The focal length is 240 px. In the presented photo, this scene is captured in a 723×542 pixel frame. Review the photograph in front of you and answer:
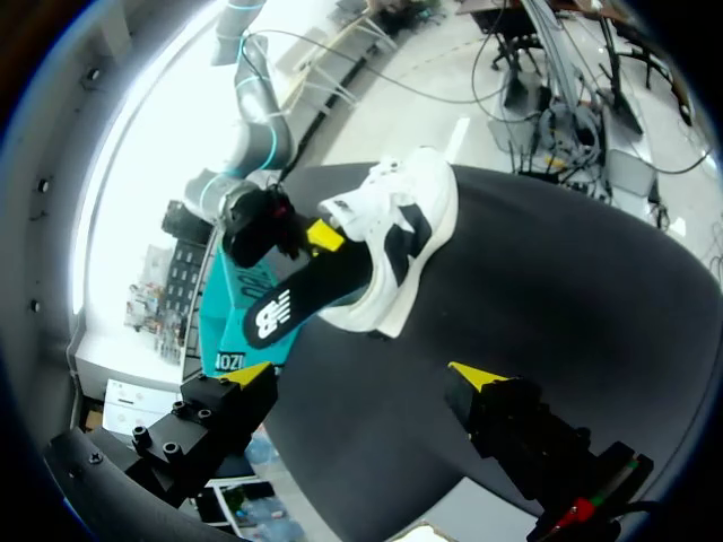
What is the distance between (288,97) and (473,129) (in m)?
2.011

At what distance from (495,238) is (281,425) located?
22.21 inches

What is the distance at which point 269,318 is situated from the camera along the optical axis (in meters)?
0.246

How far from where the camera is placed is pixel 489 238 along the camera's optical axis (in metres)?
0.266

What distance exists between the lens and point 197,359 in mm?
2810

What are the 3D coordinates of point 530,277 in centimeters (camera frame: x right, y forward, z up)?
(18.8, 22.0, 0.0)

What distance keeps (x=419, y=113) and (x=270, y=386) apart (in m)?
2.063

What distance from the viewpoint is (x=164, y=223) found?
6.280ft

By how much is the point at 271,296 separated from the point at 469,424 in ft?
0.787

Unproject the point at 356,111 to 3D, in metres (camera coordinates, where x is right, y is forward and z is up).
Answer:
(-0.071, 2.279, 1.919)

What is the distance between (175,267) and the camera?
211.3 centimetres

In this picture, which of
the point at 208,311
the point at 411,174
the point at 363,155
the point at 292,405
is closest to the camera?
the point at 411,174

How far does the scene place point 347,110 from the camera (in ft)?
8.073

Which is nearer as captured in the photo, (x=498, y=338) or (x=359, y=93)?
(x=498, y=338)

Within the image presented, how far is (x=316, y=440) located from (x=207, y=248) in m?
2.633

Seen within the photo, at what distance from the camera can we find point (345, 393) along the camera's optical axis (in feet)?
1.181

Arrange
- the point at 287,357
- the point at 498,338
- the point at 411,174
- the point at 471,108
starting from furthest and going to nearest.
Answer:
the point at 471,108 > the point at 287,357 > the point at 411,174 > the point at 498,338

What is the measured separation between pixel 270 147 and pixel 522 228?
16.80 inches

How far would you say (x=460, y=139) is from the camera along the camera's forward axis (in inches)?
48.31

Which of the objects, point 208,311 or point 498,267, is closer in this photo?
point 498,267

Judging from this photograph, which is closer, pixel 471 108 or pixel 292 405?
pixel 292 405

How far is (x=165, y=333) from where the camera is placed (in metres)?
2.367

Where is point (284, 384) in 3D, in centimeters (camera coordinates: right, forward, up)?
(-17.9, 48.7, -24.5)
